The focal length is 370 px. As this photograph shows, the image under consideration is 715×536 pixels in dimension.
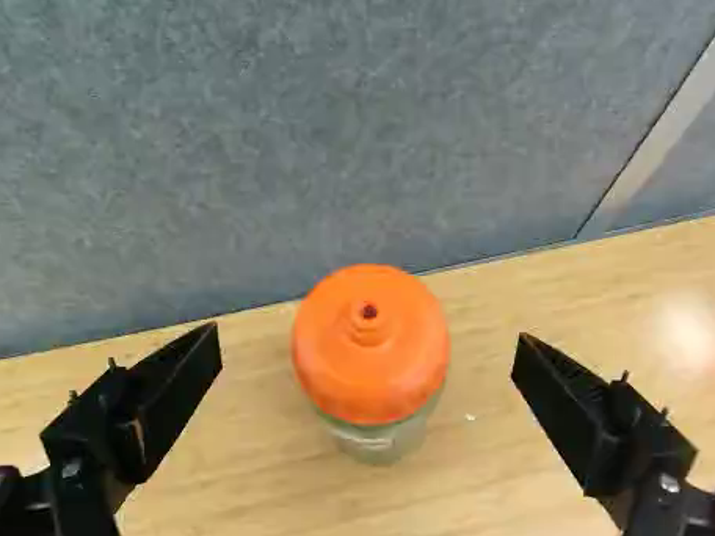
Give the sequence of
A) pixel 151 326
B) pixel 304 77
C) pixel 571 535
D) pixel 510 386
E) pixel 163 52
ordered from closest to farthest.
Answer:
pixel 163 52
pixel 304 77
pixel 571 535
pixel 510 386
pixel 151 326

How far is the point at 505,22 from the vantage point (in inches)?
8.68

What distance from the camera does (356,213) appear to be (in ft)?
1.13

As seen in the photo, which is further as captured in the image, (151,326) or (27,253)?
(151,326)

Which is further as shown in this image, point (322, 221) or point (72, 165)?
point (322, 221)

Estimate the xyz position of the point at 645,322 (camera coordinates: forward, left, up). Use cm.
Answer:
(36.5, -28.6, -5.4)

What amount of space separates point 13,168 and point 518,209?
418 mm

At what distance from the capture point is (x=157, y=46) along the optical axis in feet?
0.64

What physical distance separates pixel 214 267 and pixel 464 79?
275mm

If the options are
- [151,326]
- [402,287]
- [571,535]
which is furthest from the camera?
[151,326]

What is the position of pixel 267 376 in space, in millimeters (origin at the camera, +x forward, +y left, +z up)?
(360, 86, -103)

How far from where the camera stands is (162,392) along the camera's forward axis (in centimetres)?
13.4

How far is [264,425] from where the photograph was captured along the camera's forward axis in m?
0.34

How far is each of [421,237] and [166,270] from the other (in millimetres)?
252

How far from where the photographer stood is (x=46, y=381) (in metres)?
0.37

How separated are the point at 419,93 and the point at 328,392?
0.20m

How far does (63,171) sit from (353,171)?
0.20 m

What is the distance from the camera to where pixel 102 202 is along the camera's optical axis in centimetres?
27.6

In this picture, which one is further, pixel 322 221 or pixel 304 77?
pixel 322 221

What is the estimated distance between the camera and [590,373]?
0.14m

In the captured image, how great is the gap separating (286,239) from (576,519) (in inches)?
12.98

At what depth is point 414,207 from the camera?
35.2 centimetres

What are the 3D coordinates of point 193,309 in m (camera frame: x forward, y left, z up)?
(0.419, 0.182, -0.046)
